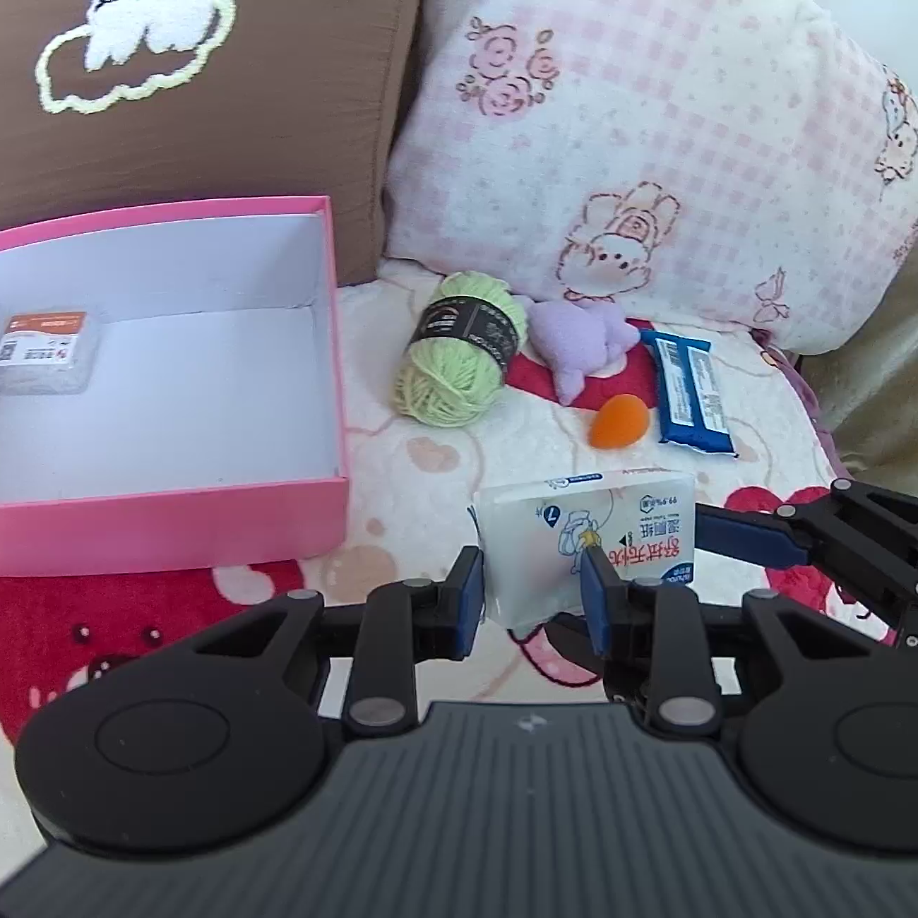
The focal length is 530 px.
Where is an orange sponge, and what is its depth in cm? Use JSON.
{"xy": [620, 422], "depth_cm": 40.6}
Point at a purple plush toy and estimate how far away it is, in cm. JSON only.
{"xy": [577, 339], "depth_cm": 43.0}
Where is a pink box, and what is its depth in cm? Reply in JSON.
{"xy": [200, 448], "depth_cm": 30.1}
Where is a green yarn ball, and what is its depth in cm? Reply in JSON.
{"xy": [447, 383], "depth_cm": 33.5}
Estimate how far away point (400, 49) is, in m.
0.28
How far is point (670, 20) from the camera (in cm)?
29.2
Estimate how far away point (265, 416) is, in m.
0.33
